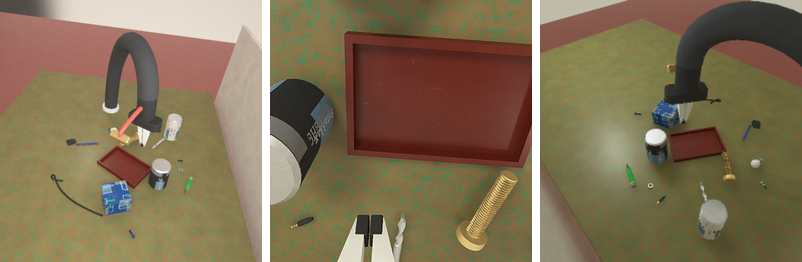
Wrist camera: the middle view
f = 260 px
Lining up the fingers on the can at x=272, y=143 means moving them 69 mm left and 27 mm up.
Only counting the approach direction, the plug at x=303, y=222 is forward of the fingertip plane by 148 mm.
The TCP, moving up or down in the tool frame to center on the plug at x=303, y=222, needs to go 167 mm down.
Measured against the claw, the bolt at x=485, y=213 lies right.
